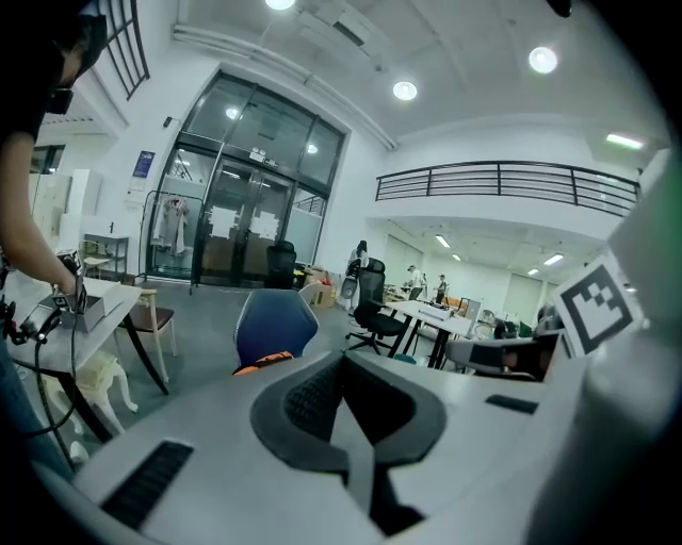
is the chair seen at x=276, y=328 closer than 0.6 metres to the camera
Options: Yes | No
No
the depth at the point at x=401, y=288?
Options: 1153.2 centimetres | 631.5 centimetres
631.5 centimetres
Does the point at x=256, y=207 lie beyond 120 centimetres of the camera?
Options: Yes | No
Yes
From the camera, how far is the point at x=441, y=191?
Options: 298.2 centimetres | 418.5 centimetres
298.2 centimetres
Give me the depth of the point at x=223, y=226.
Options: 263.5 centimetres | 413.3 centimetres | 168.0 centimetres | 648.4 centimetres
263.5 centimetres
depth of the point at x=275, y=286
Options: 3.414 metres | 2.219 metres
2.219 metres
